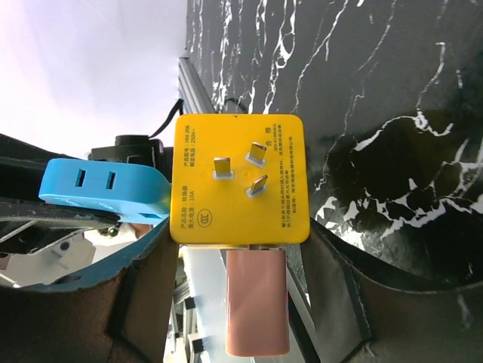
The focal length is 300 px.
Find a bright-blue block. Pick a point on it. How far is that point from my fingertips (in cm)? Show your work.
Where the fingertips would meet: pixel (240, 223), depth ≈ 14.9 cm
Bright-blue block: pixel (131, 190), depth ≈ 11.9 cm
Ahead = object depth − fingertip depth = 11.9 − 14.9 = -3.0 cm
Right of the fingertips ≈ -4.4 cm
Down from the fingertips ≈ -1.7 cm
Total distance = √(ahead² + right² + down²) = √((-3.0)² + (-4.4)² + (-1.7)²) = 5.6 cm
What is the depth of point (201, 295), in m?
0.647
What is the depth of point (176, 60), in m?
0.630
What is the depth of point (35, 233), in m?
0.173
